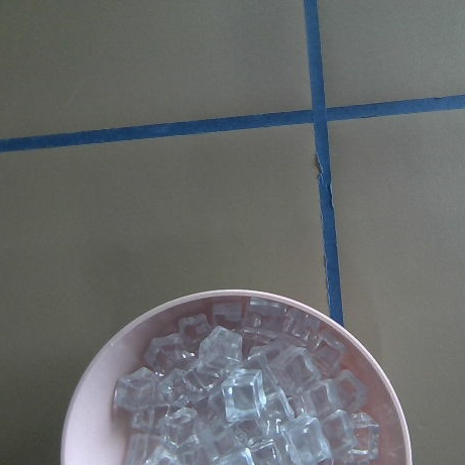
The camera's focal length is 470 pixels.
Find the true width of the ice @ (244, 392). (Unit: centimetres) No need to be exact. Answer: Roughly 2 cm
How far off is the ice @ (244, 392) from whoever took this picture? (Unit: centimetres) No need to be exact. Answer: Roughly 28 cm
